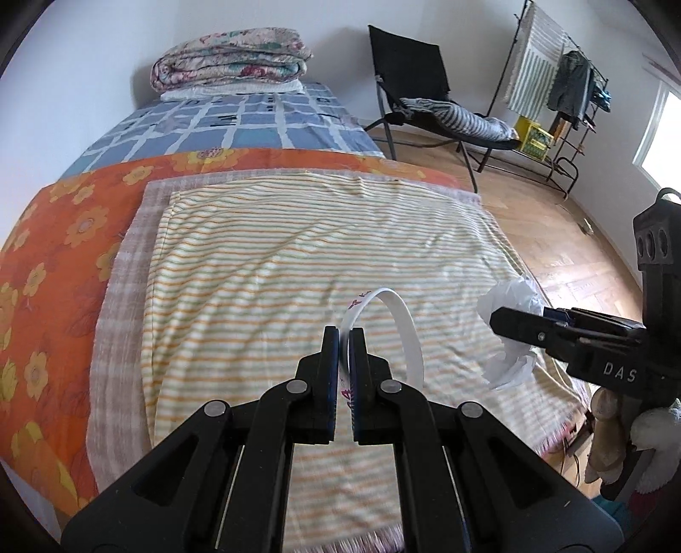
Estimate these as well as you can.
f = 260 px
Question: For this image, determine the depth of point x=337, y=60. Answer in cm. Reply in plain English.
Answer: Its depth is about 128.0 centimeters.

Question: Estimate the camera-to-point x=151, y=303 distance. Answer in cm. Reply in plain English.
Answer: I'd estimate 21.6 centimeters.

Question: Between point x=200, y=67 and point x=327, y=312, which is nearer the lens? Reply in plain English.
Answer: It's point x=327, y=312.

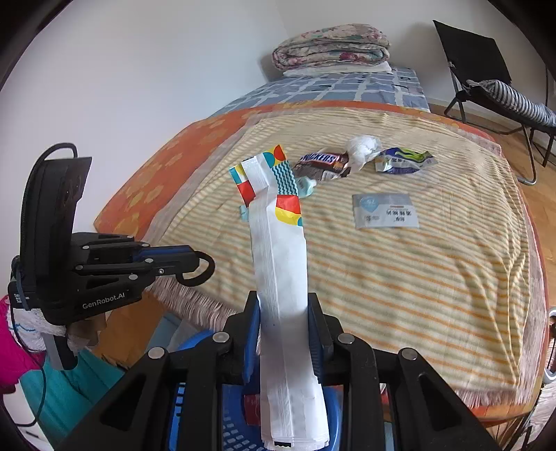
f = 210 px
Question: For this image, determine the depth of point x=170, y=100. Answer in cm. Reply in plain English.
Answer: Its depth is about 72.9 centimeters.

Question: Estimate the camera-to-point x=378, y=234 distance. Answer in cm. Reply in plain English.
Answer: I'd estimate 21.7 centimeters.

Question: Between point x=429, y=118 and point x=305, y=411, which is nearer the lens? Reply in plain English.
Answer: It's point x=305, y=411.

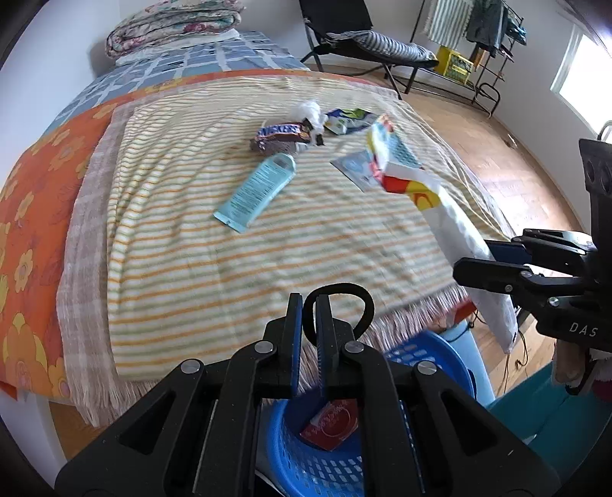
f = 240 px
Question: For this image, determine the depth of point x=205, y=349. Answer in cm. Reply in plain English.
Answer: Its depth is about 15.0 centimeters.

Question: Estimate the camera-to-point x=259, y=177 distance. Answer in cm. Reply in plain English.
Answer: I'd estimate 23.2 centimeters.

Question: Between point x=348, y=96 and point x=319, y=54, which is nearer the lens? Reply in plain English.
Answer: It's point x=348, y=96.

